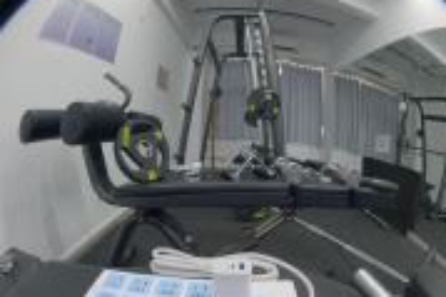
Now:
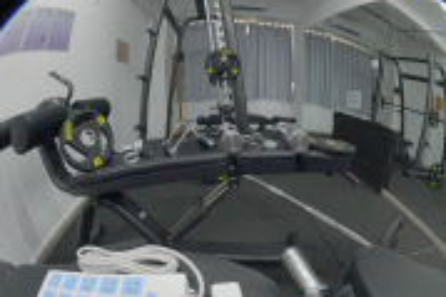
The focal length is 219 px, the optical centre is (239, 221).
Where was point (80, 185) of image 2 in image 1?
[130, 196]
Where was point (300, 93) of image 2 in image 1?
[329, 138]
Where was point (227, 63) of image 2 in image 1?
[270, 102]
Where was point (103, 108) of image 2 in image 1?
[158, 125]
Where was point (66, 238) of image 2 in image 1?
[92, 253]
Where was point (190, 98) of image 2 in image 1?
[223, 136]
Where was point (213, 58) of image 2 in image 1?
[255, 96]
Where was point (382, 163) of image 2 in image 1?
[409, 206]
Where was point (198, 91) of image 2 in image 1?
[231, 130]
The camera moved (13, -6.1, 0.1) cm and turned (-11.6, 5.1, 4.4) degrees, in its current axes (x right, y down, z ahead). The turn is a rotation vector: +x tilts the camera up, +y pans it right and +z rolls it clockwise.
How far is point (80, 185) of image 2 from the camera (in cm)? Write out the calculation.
Same point in image 1: (130, 196)
Lens distortion: too large to triangulate
Estimated depth ~ 63.0 cm
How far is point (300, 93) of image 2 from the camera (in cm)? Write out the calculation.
Same point in image 1: (329, 138)
Lens distortion: too large to triangulate
Estimated depth ~ 378.9 cm
